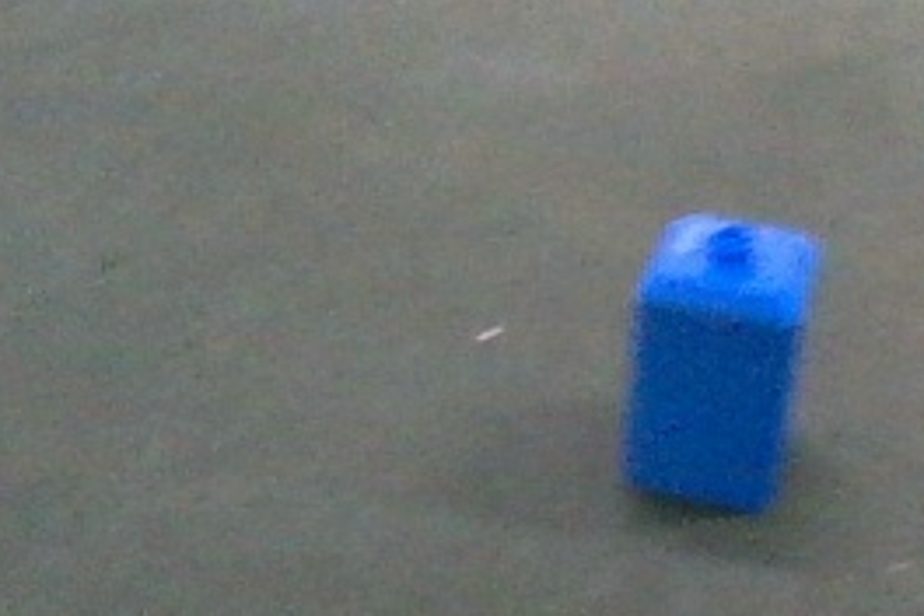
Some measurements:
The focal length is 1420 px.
Looking through the camera, the small bright blue plastic block is about 38.1 cm away.
The true width of the small bright blue plastic block is 4.6 cm.
Lengthwise, the small bright blue plastic block comes in at around 8.4 cm.
